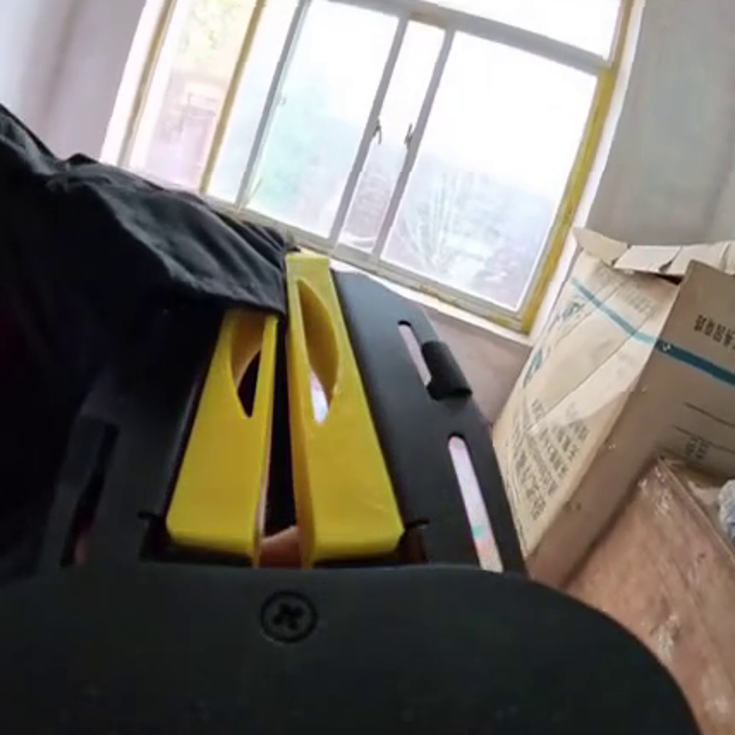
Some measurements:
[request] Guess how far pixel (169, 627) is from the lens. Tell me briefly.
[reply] 4.9 cm, roughly.
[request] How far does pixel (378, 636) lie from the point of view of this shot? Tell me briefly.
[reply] I'd estimate 5.3 cm.
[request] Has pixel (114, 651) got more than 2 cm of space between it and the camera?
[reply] Yes
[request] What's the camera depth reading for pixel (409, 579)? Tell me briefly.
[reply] Estimated at 5.8 cm.
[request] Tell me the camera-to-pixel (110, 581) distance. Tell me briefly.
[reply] That's 5.0 cm.
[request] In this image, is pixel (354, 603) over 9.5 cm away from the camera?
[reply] No
